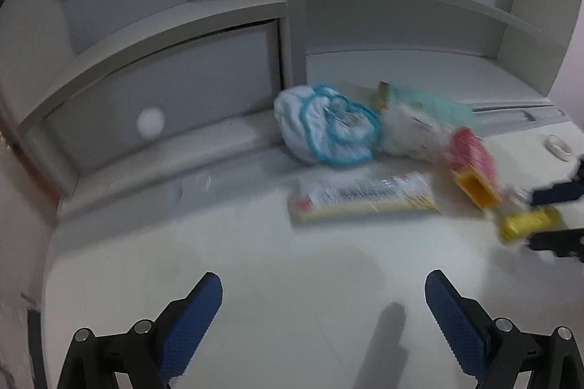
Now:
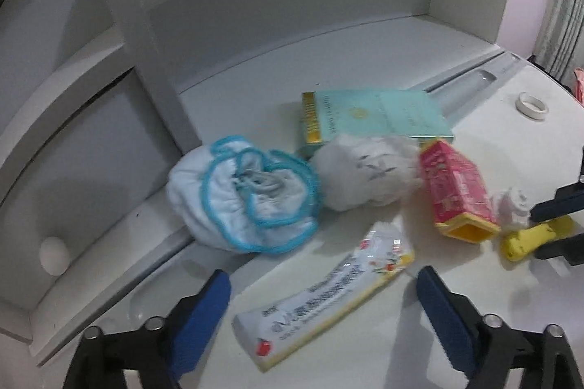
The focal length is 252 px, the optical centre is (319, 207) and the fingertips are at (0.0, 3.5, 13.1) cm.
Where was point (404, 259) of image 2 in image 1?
[426, 202]
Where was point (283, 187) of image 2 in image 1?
[356, 122]
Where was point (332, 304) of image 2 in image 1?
[367, 200]
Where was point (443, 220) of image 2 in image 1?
[456, 169]
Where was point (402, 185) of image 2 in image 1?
[437, 144]
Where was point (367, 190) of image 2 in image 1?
[411, 142]
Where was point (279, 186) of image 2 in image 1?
[354, 121]
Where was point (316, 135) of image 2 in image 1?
[384, 107]
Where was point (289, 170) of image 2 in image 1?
[363, 114]
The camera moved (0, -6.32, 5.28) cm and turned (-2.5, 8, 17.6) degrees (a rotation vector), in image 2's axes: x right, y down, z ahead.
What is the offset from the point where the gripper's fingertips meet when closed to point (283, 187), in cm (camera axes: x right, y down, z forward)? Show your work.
In image 1: (356, 122)
Lens distortion: small
Without the rotation = (356, 122) rotated by (2.5, -8, -17.6) degrees = (292, 108)
Parallax in y = 108 − 187 = -79 px
Pixels from centre = 108 − 207 = -99 px
Depth = (focal length × move down − pixels from centre × move ahead) ÷ parallax = (252 × (-6.32) − (-99) × 5.28) ÷ (-79) = (-1592.64 − (-522.72)) ÷ (-79) = -1069.92 ÷ (-79) = 13.5 cm
Right of the camera = (x − centre x) × depth ÷ focal length = (283 − 319) × 13.5 ÷ 252 = -1.9 cm
Down from the camera = (y − centre y) × depth ÷ focal length = (187 − 207) × 13.5 ÷ 252 = -1.1 cm
From the fingertips = (right, down, depth) − fingertips = (-1.9, -1.1, 13.5) − (0.0, 3.5, 13.1) = (-1.9, -4.6, 0.4) cm
If I closed now, would that point be between the fingertips? no
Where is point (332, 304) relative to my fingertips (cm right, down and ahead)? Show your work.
In image 1: (367, 200)
Lens distortion: small
Without the rotation = (367, 200) rotated by (2.5, -8, -17.6) degrees = (326, 181)
Parallax in y = 181 − 304 = -123 px
Pixels from centre = 181 − 207 = -26 px
Depth = (focal length × move down − pixels from centre × move ahead) ÷ parallax = (252 × (-6.32) − (-26) × 5.28) ÷ (-123) = (-1592.64 − (-137.28)) ÷ (-123) = -1455.36 ÷ (-123) = 11.8 cm
Right of the camera ≈ 0.6 cm
Down from the camera ≈ 4.8 cm
From the fingertips = (right, down, depth) − fingertips = (0.6, 4.8, 11.8) − (0.0, 3.5, 13.1) = (0.6, 1.3, -1.3) cm
If I closed now, would that point be between the fingertips? yes
